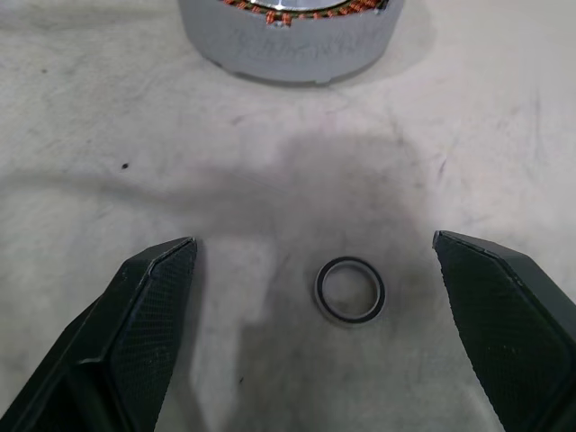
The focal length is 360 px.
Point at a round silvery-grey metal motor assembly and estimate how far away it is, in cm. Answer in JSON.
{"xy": [289, 40], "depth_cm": 12.1}
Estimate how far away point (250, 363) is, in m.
0.094
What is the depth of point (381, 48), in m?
0.138
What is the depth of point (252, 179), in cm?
12.1
